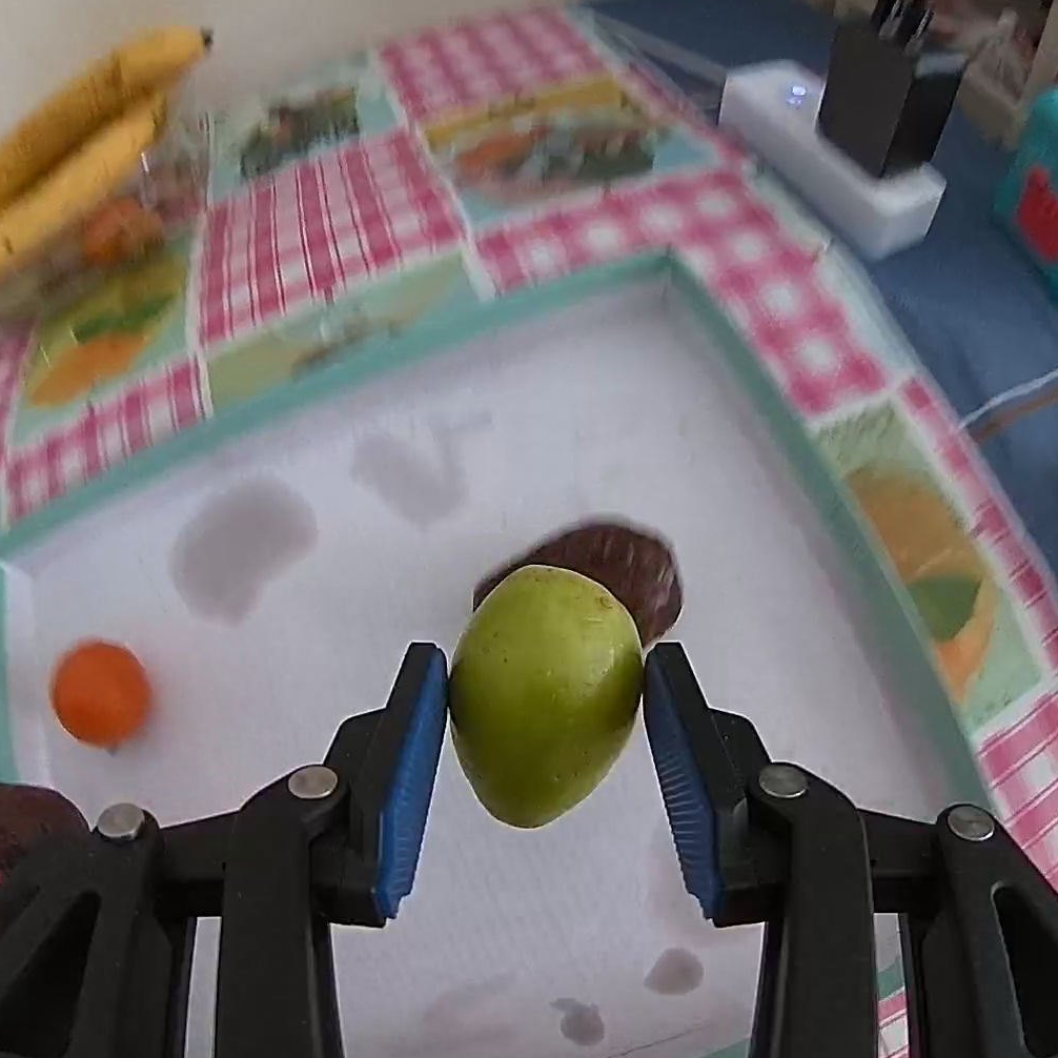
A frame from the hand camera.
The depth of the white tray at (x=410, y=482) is 0.207 meters.
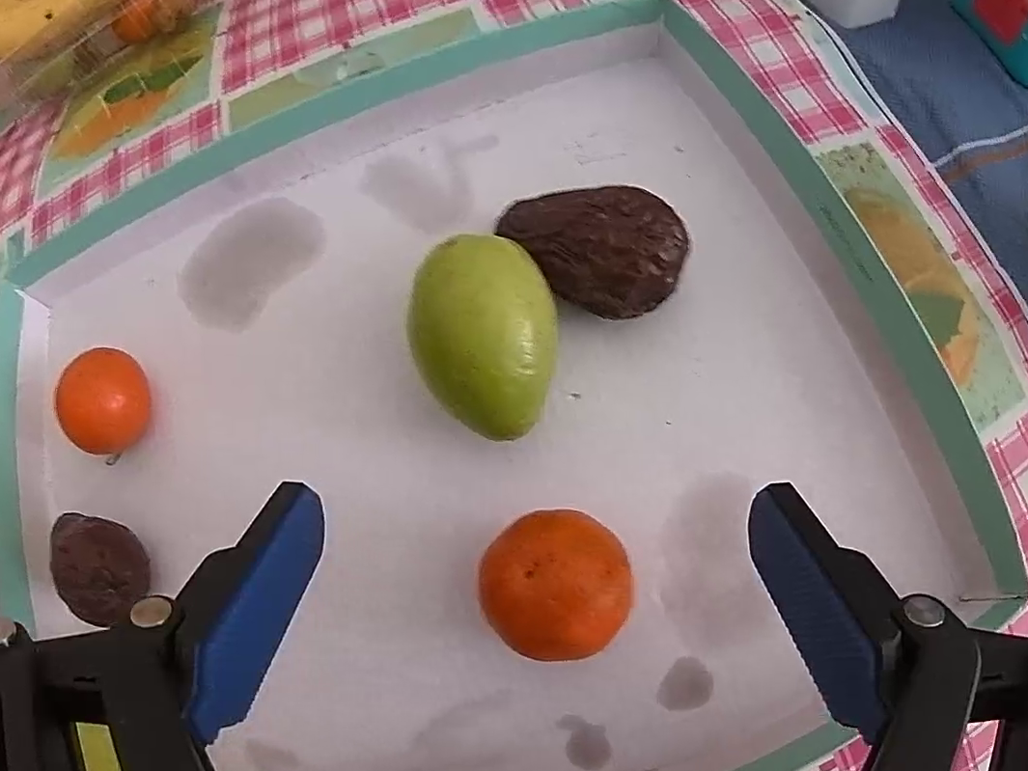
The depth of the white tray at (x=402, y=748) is 0.127 meters.
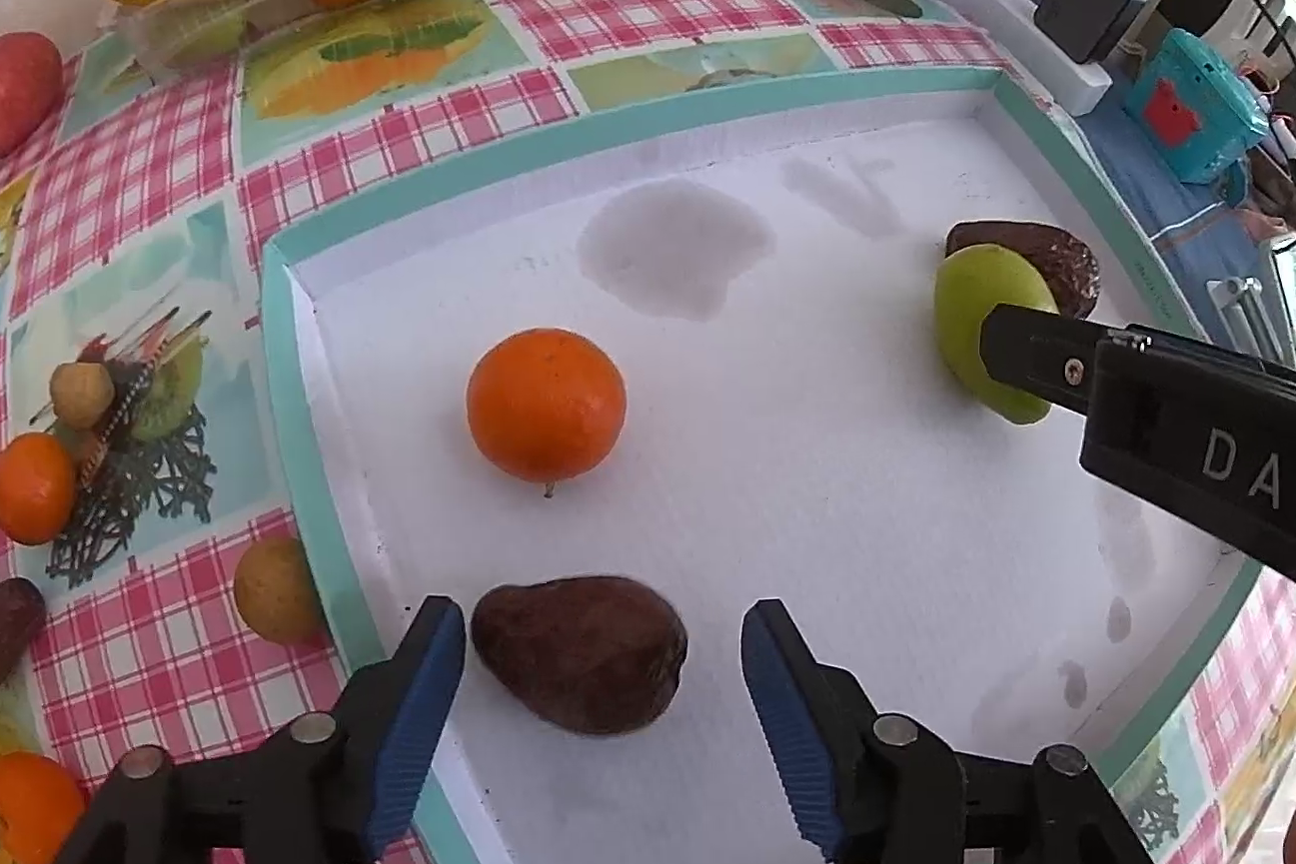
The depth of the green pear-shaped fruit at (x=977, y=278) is 0.141 meters.
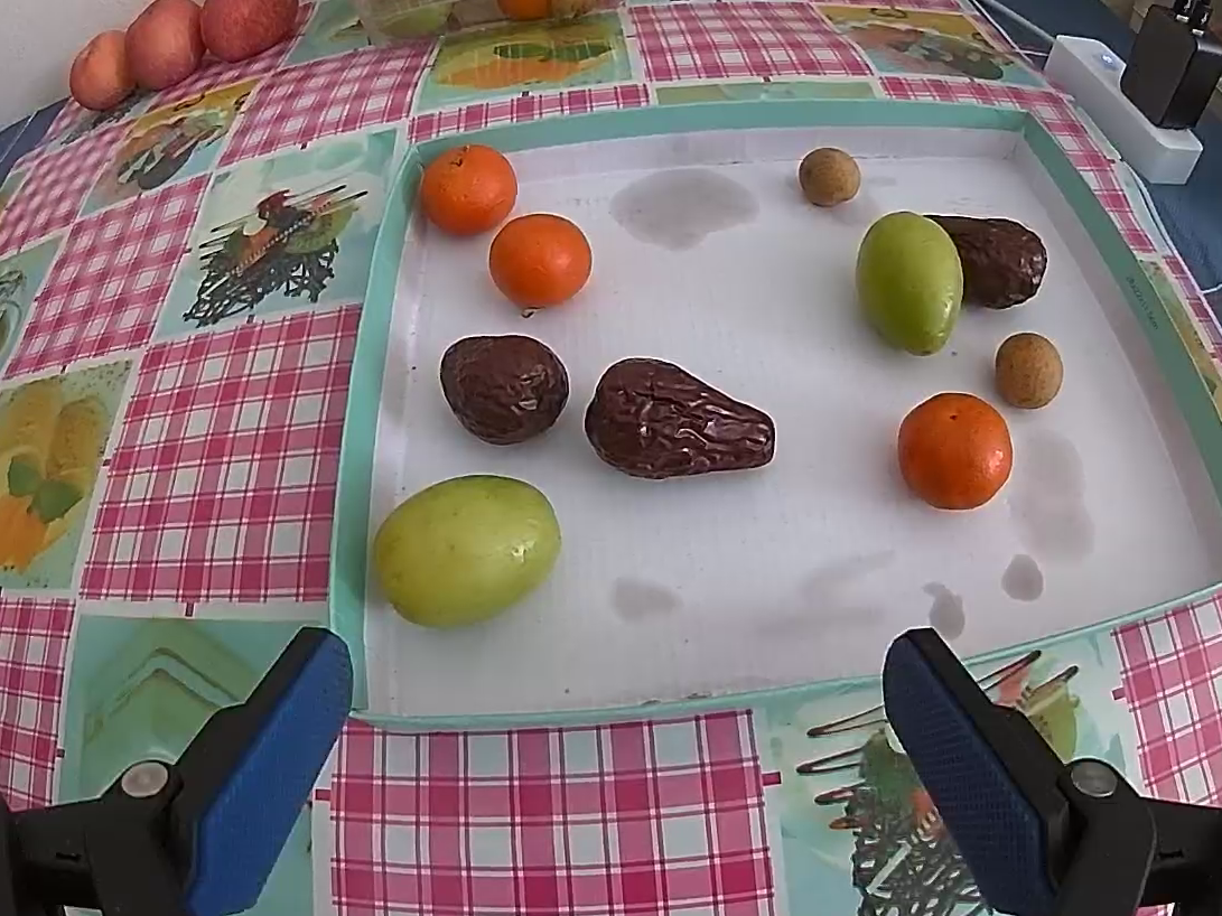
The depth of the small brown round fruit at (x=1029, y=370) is 0.199 meters.
